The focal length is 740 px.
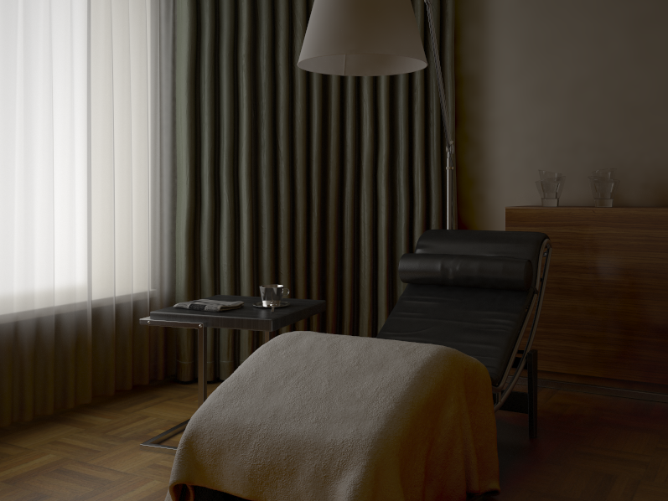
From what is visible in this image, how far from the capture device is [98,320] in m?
3.47

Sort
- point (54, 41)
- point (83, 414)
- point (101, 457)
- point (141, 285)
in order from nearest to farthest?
point (101, 457), point (54, 41), point (83, 414), point (141, 285)

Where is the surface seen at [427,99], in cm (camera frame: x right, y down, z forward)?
(52, -84, 407)

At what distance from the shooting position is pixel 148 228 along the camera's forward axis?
3.63m

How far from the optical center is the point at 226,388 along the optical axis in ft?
7.15

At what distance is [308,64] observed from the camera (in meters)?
2.62

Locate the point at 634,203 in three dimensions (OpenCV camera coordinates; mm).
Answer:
(1580, -247, 3820)

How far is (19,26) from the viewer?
3010 mm

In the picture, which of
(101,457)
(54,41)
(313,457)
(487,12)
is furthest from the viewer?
(487,12)

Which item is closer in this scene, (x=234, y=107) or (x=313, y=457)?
(x=313, y=457)

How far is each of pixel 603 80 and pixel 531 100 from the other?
0.39 metres

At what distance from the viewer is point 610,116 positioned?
3847 mm

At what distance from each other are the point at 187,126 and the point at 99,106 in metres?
0.47

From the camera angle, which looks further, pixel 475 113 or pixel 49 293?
pixel 475 113

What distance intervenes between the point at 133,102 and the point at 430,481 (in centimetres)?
235

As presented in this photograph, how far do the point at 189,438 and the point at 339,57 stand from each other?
1440 mm

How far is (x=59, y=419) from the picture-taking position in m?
3.29

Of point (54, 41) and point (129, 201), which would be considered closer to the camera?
point (54, 41)

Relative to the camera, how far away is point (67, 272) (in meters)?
3.26

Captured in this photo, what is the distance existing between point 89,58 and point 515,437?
243cm

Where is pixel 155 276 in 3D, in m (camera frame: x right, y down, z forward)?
(-0.89, 0.13, 3.75)

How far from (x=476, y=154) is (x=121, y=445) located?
246 cm

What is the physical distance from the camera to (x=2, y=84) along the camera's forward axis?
2.96m
